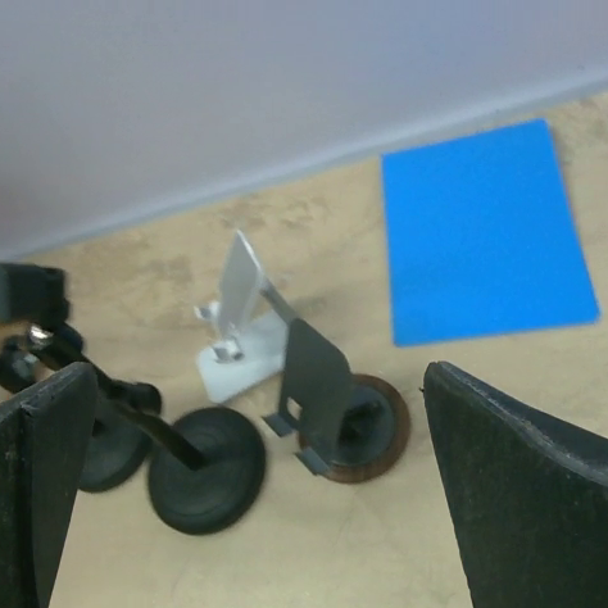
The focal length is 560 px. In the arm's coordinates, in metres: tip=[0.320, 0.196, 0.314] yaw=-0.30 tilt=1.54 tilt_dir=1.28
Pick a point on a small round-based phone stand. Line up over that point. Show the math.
Small round-based phone stand: pixel (208, 480)
Where the gripper would land: (438, 589)
Gap right in the image ~ -0.169 m
Gap up in the image ~ 0.092 m
Image right, in the arm's axes = (cos(yaw), sin(yaw)) = (cos(-0.30), sin(-0.30)) = (0.955, -0.296)
Image up, in the arm's axes = (-sin(yaw), cos(yaw)) = (0.296, 0.955)
Move = gap right * image right + gap up * image up = -0.169 * (0.955, -0.296) + 0.092 * (0.296, 0.955) = (-0.134, 0.138) m
Target = tip + move = (0.320, 0.196) + (-0.134, 0.138) = (0.186, 0.334) m
Length of the move = sqrt((-0.134)**2 + 0.138**2) = 0.192 m
Lined up before moving (within 0.02 m)? 0.192 >= 0.02, so no
